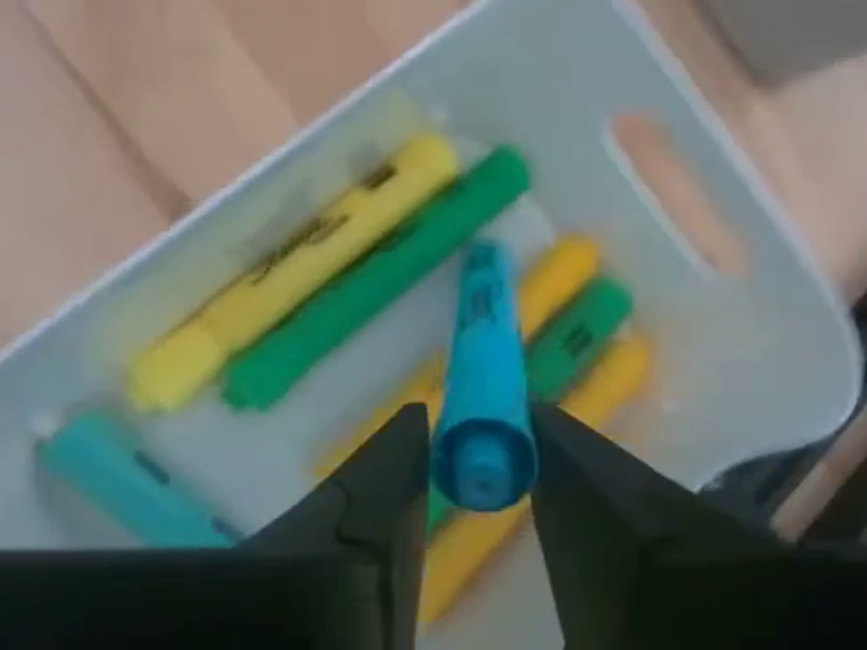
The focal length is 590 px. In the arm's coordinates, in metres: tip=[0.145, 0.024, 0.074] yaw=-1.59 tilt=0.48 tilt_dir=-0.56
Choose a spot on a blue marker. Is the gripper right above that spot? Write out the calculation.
Blue marker: at (481, 390)
Where the gripper would land: (480, 427)
Gap right in the picture ≈ -0.003 m
Gap up in the picture ≈ 0.008 m
Picture right, in the arm's axes = (cos(yaw), sin(yaw)) = (cos(-1.59), sin(-1.59)) = (-0.019, -1.000)
Picture up, in the arm's axes = (-sin(yaw), cos(yaw)) = (1.000, -0.019)
Move = gap right × picture right + gap up × picture up = -0.003 × (-0.019, -1.000) + 0.008 × (1.000, -0.019) = (0.008, 0.003) m
New position = tip + move = (0.145, 0.024) + (0.008, 0.003) = (0.153, 0.027) m
Distance to move = √(0.008² + 0.003²) = 0.009 m
Lined up (within 0.02 m)? 0.009 < 0.02, so yes
